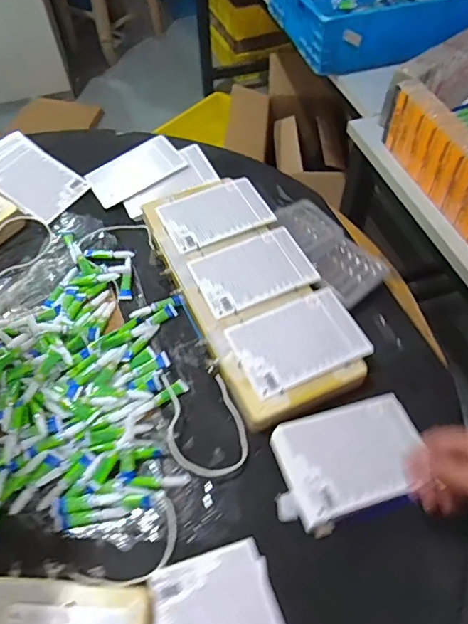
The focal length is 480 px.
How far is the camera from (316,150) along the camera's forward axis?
1.71 metres

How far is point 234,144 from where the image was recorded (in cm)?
156.2

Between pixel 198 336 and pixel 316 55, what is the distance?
29.60 inches

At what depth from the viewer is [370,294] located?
732 mm

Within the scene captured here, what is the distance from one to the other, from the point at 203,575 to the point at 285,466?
149 millimetres

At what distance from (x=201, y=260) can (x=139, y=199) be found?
20.8 cm

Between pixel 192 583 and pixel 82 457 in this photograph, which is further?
pixel 82 457

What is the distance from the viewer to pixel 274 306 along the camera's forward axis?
0.68 meters

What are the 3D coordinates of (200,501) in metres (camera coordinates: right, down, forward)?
(-0.040, 0.223, 0.555)

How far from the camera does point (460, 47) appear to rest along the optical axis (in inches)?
37.08

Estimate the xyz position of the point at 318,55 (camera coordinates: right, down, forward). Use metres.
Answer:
(0.186, -0.562, 1.062)

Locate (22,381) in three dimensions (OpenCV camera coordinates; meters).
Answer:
(-0.276, 0.091, 0.621)

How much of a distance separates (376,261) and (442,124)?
9.68 inches

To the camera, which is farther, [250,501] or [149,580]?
[250,501]

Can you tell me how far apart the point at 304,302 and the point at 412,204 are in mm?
326

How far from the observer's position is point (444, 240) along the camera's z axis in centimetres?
79.5

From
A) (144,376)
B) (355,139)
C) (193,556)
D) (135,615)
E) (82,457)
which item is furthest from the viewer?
(355,139)

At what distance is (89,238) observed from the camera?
0.80 meters

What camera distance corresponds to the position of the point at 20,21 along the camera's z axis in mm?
2103

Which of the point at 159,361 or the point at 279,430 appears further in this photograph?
the point at 159,361

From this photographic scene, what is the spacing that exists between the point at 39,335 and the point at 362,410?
17.28 inches

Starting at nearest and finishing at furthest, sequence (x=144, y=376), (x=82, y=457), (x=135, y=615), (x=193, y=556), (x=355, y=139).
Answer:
1. (x=135, y=615)
2. (x=193, y=556)
3. (x=82, y=457)
4. (x=144, y=376)
5. (x=355, y=139)

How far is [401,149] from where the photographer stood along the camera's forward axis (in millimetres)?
877
